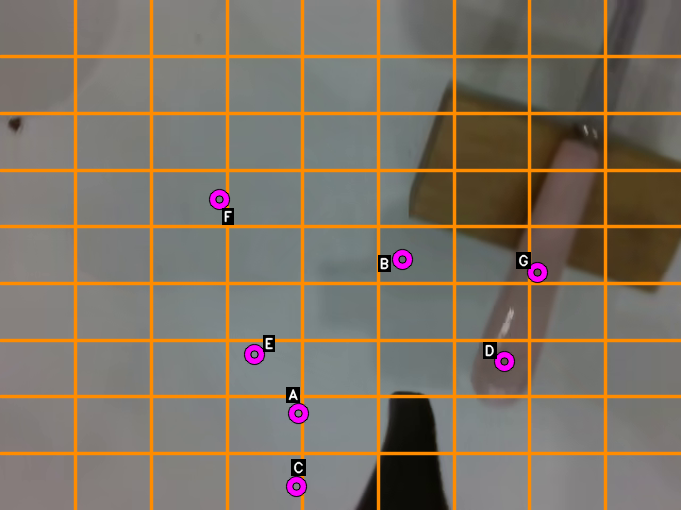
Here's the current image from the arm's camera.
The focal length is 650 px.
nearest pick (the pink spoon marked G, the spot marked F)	The pink spoon marked G
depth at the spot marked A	21.0 centimetres
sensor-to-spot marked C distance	21.7 centimetres
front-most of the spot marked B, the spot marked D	The spot marked D
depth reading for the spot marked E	20.6 centimetres
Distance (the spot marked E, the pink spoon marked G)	9.6 centimetres
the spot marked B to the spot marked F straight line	5.8 centimetres
